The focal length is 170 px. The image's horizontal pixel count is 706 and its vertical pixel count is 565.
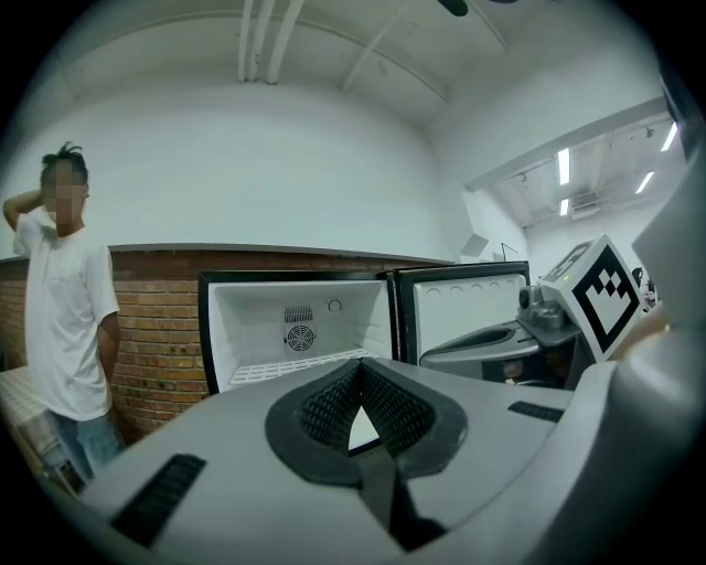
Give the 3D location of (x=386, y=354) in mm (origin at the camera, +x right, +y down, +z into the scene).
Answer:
(80, 188, 395)

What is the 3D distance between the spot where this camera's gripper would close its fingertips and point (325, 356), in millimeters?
380

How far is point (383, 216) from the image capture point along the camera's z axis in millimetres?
1038

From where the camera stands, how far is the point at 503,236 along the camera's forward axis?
7.420 ft

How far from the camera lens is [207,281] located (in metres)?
0.245

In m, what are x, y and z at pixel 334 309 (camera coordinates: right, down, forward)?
(-0.069, 0.101, 0.562)

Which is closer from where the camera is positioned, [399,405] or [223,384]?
[399,405]

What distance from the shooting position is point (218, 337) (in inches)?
10.05

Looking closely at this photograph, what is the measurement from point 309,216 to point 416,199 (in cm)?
92.9

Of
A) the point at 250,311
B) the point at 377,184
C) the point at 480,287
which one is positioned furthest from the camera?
the point at 377,184

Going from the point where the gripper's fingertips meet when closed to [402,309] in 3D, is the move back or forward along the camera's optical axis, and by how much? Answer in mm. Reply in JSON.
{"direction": "forward", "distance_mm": 258}

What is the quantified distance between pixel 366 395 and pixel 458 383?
5.7 cm

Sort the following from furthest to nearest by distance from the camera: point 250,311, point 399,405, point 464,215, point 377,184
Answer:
point 464,215, point 377,184, point 250,311, point 399,405

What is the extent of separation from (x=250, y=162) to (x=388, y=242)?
2.982 ft

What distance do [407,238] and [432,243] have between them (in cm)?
30.0

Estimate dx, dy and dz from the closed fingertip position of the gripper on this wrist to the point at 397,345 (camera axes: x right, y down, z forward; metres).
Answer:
(0.095, 0.106, 0.270)

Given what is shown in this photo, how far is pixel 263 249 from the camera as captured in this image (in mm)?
728

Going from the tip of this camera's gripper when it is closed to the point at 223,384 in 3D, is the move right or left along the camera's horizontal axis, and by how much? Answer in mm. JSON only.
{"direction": "left", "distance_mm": 254}

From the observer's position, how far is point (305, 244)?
30.69 inches

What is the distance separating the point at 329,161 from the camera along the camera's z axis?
0.893 meters

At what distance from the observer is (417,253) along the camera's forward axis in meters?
1.159

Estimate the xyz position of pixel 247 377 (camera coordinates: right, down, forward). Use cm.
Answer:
(-23.0, 21.1, 29.1)

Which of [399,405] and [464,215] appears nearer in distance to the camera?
[399,405]

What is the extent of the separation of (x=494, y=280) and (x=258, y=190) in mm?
992

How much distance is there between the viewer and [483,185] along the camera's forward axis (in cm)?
131.3

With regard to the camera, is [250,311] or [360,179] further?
[360,179]

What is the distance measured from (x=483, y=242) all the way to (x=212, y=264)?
6.881 feet
